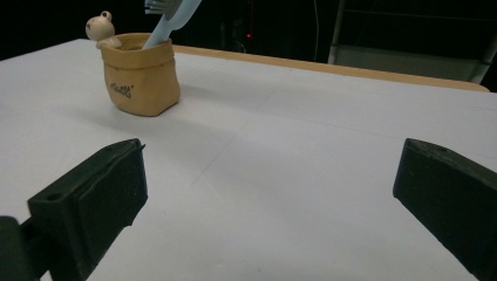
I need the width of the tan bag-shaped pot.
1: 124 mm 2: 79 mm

2: 79 mm

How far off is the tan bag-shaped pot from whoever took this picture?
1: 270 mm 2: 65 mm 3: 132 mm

1: 270 mm

